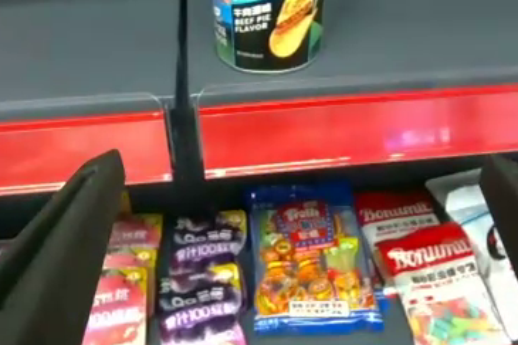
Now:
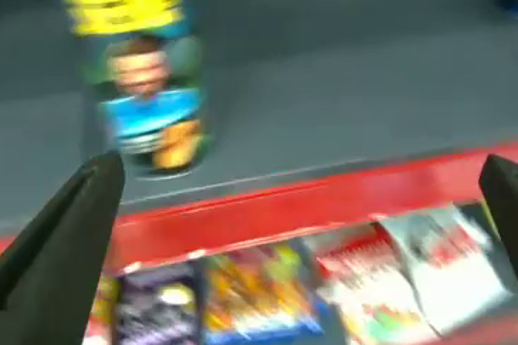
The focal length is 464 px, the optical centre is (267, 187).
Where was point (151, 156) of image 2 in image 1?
[260, 36]
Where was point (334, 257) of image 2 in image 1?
[402, 250]
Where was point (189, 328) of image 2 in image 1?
[234, 307]
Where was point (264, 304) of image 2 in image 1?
[318, 289]
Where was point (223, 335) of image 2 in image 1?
[272, 318]
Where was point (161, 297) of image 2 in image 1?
[204, 272]
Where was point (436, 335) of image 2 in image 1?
out of view
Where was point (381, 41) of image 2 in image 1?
out of view
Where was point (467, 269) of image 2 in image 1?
out of view
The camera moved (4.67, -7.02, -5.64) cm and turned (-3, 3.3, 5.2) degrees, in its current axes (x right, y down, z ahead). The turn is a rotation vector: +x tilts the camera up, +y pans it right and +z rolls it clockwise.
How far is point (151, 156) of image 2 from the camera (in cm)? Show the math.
In image 1: (260, 36)
Lens distortion: small
Without the rotation = (260, 36) rotated by (3, -3.3, -5.2) degrees = (218, 11)
Shift in y = 11 - 156 = -145 px
Pixels from centre = 11 - 187 = -176 px
Depth = (focal length * move down - pixels from centre * move ahead) / shift = (464 * (-7.02) - (-176) * (-5.64)) / (-145) = (-3257.28 - 992.64) / (-145) = -4249.92 / (-145) = 29.3 cm
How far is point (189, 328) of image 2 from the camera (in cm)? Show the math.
In image 1: (234, 307)
Lens distortion: small
Without the rotation = (234, 307) rotated by (3, -3.3, -5.2) degrees = (217, 286)
Shift in y = 286 - 328 = -42 px
Pixels from centre = 286 - 187 = 99 px
Depth = (focal length * move down - pixels from centre * move ahead) / shift = (464 * (-7.02) - 99 * (-5.64)) / (-42) = (-3257.28 - (-558.36)) / (-42) = -2698.92 / (-42) = 64.3 cm
